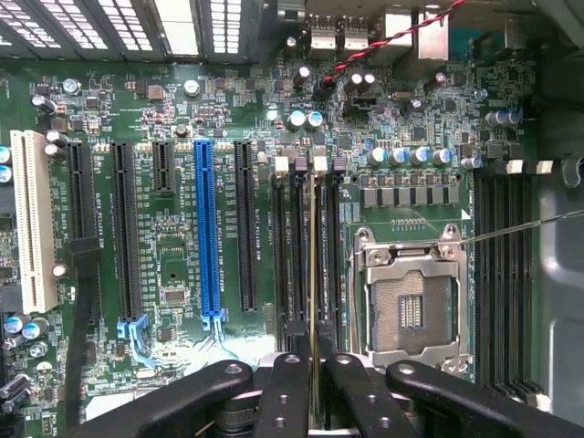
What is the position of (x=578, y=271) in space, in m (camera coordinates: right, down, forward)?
(0.173, 0.029, 0.214)

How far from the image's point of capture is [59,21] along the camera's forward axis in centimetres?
14.6

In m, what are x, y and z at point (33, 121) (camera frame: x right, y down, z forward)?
(-0.130, -0.051, 0.180)

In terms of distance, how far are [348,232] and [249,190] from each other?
0.205 feet

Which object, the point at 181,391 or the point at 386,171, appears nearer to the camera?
the point at 181,391

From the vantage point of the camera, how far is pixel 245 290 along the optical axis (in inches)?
7.75

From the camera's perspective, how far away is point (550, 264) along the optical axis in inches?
9.08

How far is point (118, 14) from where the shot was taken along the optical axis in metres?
0.142

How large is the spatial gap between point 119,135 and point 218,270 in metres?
0.088

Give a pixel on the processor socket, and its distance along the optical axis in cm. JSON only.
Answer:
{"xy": [410, 305], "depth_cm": 21.6}

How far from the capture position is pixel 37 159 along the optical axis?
171mm

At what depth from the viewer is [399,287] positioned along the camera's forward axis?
0.214 m

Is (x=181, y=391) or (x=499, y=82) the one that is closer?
(x=181, y=391)

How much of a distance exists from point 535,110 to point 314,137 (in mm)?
148

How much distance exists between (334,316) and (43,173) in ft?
0.558

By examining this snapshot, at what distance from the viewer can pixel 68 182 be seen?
7.22 inches

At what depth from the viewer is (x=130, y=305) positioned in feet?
0.612

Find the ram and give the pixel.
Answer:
(312, 265)
